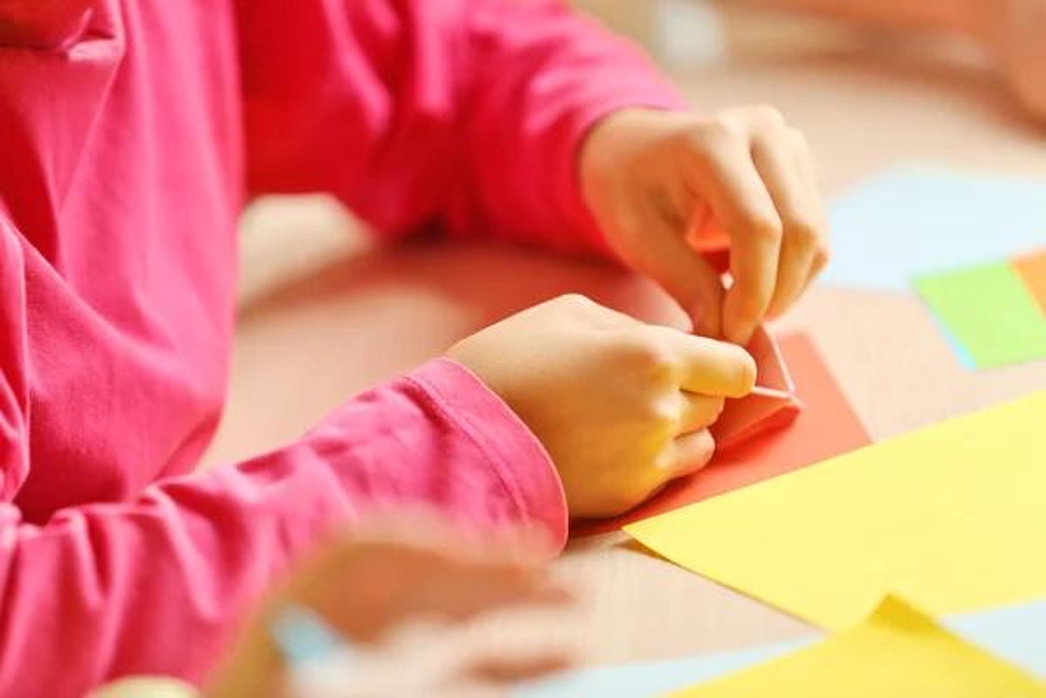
[request] What's the biggest dimension of the sleeve cuff at <501, 444>? Give it in m. Round it.
[reply] 0.07 m
